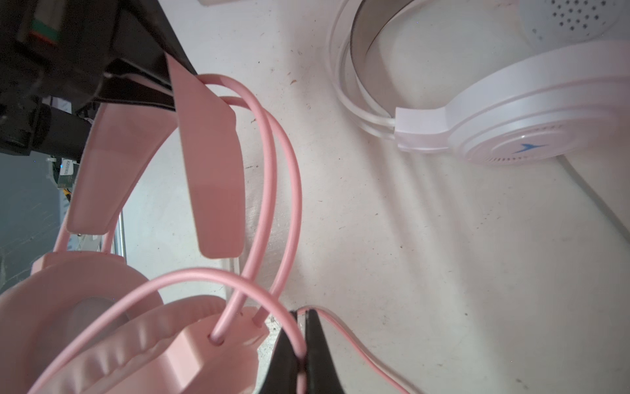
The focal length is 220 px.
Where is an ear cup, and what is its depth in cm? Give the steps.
Pixel: (141, 339)
Opposite edges: (118, 328), (143, 365)
Span in the image = √((143 − 118)² + (365 − 328)²) = 45 px
Physical span ≈ 1.8 cm
Distance = focal length × physical span ÷ span in the image = 220 × 1.8 ÷ 45 = 8.8 cm
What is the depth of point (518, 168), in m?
0.191
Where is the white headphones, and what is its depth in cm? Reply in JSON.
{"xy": [550, 104], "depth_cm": 11.6}
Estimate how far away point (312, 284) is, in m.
0.230
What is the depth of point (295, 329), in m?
0.073
